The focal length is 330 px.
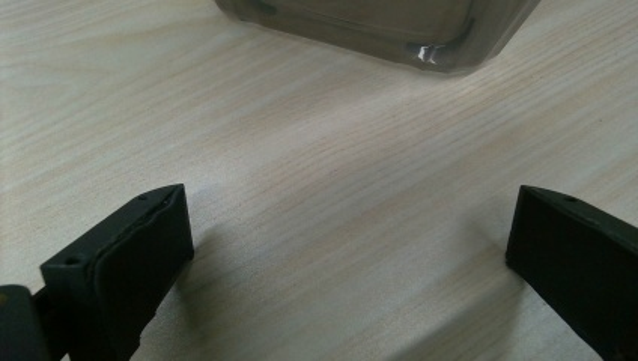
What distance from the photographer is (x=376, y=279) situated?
3.96 inches

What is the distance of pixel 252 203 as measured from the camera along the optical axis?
0.11m

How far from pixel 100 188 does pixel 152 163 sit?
0.02 meters

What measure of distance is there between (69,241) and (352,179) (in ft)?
0.31

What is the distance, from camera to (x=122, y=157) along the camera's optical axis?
11.8 centimetres

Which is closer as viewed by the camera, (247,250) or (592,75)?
(247,250)

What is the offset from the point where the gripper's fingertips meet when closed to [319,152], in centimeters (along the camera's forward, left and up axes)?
(0.5, 0.9, 1.8)

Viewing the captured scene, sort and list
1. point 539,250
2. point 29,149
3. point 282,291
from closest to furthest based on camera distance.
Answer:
point 539,250, point 282,291, point 29,149

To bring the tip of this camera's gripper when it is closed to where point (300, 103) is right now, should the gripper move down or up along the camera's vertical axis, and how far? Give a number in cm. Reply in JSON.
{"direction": "up", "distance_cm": 3.8}

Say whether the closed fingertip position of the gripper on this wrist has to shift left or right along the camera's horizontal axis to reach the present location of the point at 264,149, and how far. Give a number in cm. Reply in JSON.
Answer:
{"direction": "left", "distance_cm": 3.0}

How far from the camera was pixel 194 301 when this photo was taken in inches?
3.86

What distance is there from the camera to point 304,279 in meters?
0.10

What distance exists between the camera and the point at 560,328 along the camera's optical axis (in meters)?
0.09

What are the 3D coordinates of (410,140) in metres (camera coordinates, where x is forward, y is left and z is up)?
(0.121, -0.034, 0.015)

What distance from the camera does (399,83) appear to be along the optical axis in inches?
5.18

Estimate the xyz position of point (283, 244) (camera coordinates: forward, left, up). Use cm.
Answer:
(10.5, 1.1, -2.0)

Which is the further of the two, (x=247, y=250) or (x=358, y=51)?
(x=358, y=51)

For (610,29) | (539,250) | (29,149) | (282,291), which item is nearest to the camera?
(539,250)

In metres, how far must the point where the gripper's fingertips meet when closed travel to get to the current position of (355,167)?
0.01

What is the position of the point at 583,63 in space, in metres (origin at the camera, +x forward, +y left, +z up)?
(0.136, -0.111, 0.049)

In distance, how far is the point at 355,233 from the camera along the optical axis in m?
0.11

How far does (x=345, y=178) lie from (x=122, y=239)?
71mm

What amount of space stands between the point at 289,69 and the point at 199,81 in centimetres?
3.7

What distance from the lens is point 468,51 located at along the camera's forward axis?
134 mm

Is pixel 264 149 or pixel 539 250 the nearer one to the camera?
pixel 539 250

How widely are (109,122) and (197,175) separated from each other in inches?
1.73

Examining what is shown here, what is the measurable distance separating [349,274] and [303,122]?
0.06 metres
